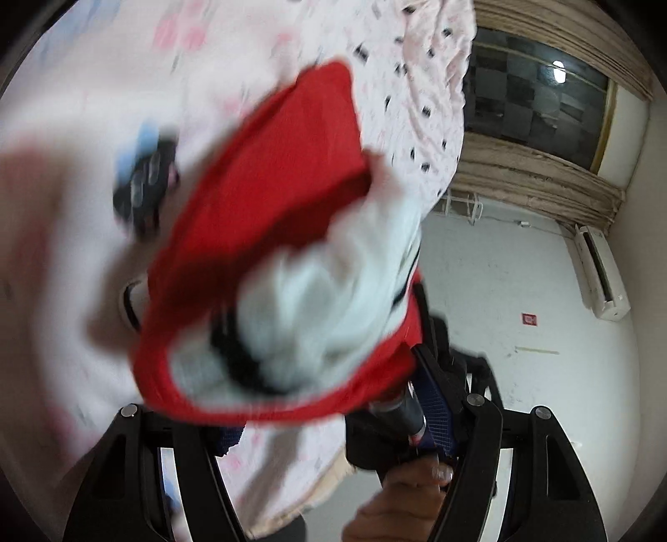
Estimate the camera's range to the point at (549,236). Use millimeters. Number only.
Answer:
1681
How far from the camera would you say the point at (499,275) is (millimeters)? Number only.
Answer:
1555
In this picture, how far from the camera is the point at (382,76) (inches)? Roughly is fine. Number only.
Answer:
11
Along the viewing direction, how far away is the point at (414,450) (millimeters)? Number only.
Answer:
123
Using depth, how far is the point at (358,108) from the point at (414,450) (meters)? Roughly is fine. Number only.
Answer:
0.29
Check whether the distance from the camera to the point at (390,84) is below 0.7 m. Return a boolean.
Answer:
true
